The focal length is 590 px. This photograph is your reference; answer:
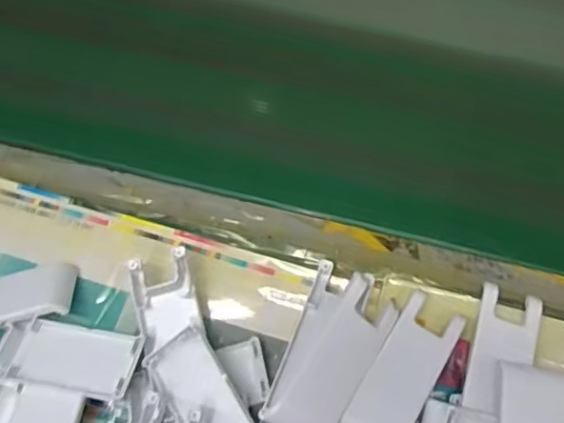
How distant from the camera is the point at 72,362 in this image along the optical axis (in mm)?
407

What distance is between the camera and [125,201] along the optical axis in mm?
450

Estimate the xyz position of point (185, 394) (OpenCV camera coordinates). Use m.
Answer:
(-0.055, 0.109, 0.382)

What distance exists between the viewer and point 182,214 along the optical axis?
0.441m

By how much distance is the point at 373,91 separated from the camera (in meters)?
0.748

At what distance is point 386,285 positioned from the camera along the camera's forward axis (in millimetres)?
405

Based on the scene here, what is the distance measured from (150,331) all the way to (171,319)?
0.015 meters

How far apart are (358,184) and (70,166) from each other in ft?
1.383

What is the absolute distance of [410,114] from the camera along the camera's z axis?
76.6 centimetres

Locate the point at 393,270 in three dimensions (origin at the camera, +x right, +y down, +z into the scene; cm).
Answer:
(8.0, 3.9, 41.0)

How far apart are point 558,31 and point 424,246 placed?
435mm

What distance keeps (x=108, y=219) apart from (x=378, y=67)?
0.427m

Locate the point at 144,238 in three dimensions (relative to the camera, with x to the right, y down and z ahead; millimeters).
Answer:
(-93, 16, 434)

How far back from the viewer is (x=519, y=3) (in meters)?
0.685

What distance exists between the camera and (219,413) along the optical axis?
0.375 metres

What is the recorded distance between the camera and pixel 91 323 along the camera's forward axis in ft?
1.368
